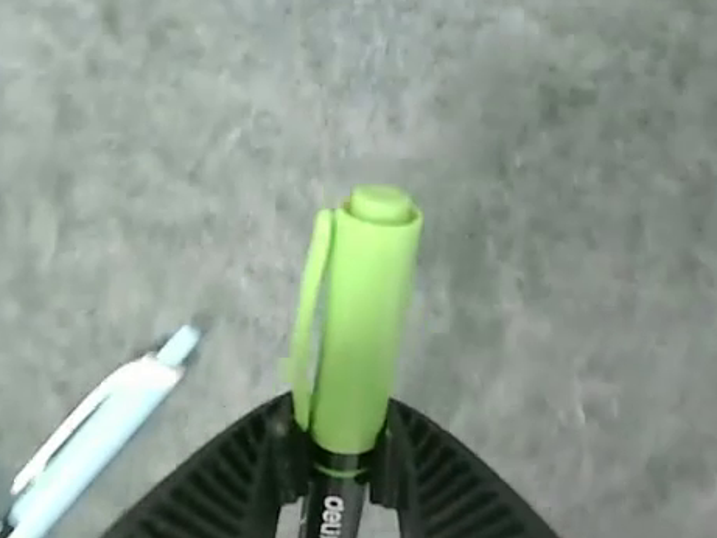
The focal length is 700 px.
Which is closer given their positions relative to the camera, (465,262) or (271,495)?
(271,495)

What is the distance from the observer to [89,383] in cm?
18.1

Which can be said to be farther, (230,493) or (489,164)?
(489,164)

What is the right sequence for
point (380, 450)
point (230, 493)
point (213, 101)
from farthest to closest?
1. point (213, 101)
2. point (380, 450)
3. point (230, 493)

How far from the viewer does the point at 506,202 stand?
176mm

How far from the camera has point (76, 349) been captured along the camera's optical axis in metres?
0.180

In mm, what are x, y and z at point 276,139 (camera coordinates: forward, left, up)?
(174, 20, 31)

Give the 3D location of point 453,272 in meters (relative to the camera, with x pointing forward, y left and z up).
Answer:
(0.178, -0.024, -0.001)

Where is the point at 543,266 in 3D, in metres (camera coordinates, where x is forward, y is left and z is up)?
(0.178, -0.048, 0.001)

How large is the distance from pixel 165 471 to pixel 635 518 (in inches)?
5.04

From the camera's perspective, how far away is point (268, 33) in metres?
0.171

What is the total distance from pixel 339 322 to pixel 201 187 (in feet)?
0.253

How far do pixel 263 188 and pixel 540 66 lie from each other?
0.074 meters

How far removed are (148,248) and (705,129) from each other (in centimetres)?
14.2

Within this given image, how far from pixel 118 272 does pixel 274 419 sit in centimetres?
7.7

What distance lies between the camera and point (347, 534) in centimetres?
13.0

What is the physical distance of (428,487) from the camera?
104 mm

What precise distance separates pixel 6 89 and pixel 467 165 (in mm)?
111

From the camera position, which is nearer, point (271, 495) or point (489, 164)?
point (271, 495)

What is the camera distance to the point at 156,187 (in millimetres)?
175

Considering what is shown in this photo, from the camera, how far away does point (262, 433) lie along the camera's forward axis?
11.6cm

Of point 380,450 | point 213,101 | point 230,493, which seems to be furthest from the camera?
point 213,101

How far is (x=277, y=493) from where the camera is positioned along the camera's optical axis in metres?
0.114
